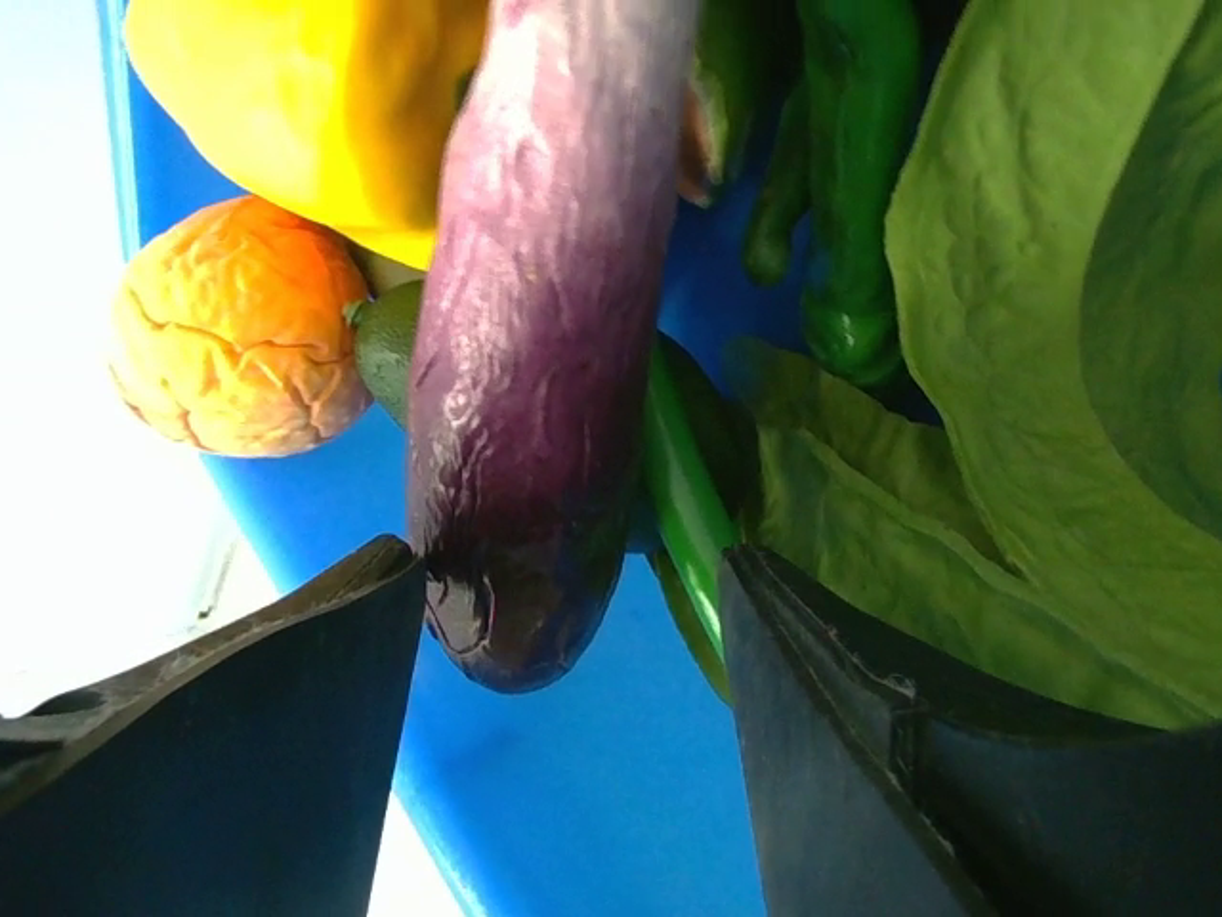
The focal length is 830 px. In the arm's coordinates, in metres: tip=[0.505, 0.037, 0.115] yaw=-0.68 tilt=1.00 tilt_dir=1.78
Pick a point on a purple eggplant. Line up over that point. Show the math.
Purple eggplant: at (535, 339)
Going straight down, the gripper lands at: (567, 556)
Error right in the picture ≈ 0.021 m (measured parallel to the ground, though from here the point appears left of the landing spot)
Error up in the picture ≈ 0.045 m
Picture right, in the arm's axes = (cos(yaw), sin(yaw)) = (cos(-0.68), sin(-0.68)) = (0.778, -0.629)
Picture up, in the arm's axes = (-sin(yaw), cos(yaw)) = (0.629, 0.778)
Move = error right × picture right + error up × picture up = 0.021 × (0.778, -0.629) + 0.045 × (0.629, 0.778) = (0.045, 0.022) m
New position = tip + move = (0.505, 0.037) + (0.045, 0.022) = (0.550, 0.059) m
Length of the move = √(0.045² + 0.022²) = 0.050 m
Already lined up (within 0.02 m)? 0.050 ≥ 0.02, so no
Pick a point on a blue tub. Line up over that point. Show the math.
Blue tub: at (568, 784)
Going straight down, the gripper lands at: (567, 556)
Error right in the picture ≈ -0.002 m
Error up in the picture ≈ -0.052 m
Picture right, in the arm's axes = (cos(yaw), sin(yaw)) = (cos(-0.68), sin(-0.68)) = (0.778, -0.629)
Picture up, in the arm's axes = (-sin(yaw), cos(yaw)) = (0.629, 0.778)
Move = error right × picture right + error up × picture up = -0.002 × (0.778, -0.629) + (-0.052) × (0.629, 0.778) = (-0.034, -0.039) m
New position = tip + move = (0.505, 0.037) + (-0.034, -0.039) = (0.471, -0.002) m
Length of the move = √((-0.034)² + (-0.039)²) = 0.052 m
Already lined up (within 0.02 m)? 0.052 ≥ 0.02, so no
